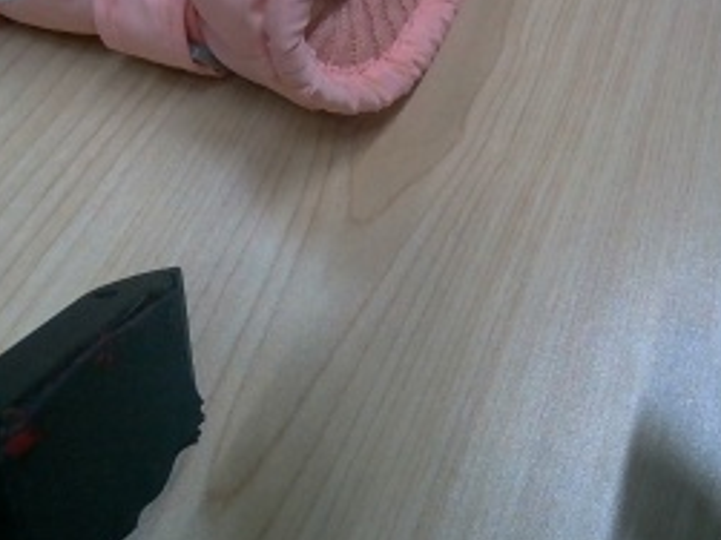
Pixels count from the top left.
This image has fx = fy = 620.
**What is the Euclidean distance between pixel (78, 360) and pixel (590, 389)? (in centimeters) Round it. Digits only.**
8

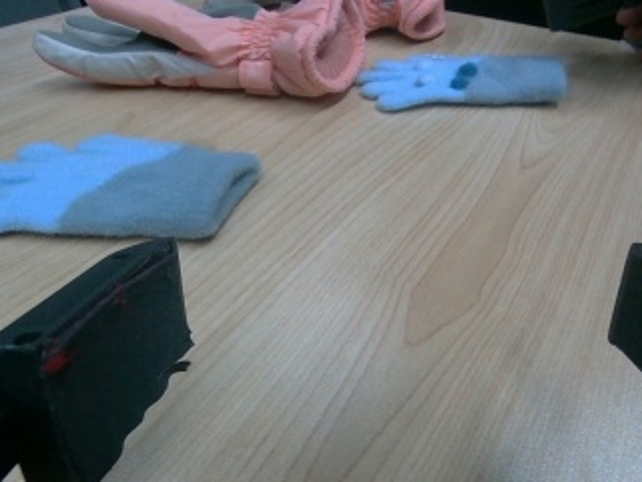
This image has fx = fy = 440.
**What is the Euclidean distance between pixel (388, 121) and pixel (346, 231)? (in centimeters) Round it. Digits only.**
10

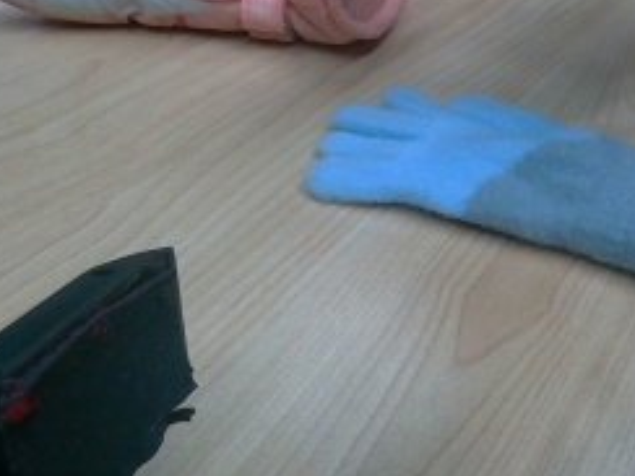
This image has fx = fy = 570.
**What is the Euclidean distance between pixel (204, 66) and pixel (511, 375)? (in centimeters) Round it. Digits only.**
21

